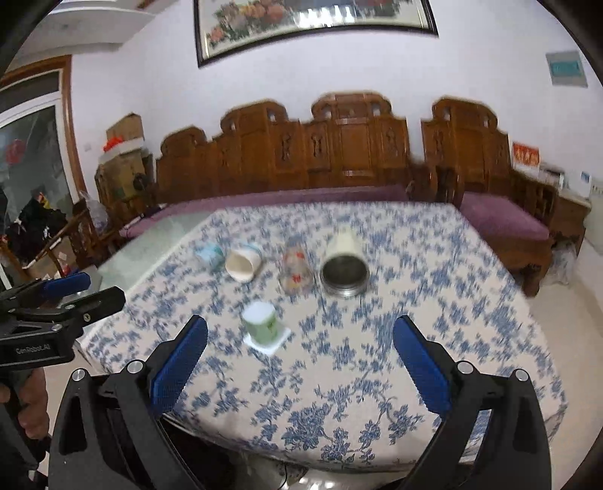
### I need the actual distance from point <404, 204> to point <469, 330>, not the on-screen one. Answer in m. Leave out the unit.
0.597

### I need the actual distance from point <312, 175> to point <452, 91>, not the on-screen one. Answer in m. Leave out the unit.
1.187

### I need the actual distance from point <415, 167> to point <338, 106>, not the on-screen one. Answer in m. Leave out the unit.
0.670

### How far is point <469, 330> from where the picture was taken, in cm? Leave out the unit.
29.7

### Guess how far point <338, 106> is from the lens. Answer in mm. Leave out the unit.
1270

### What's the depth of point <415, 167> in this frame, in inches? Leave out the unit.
39.7

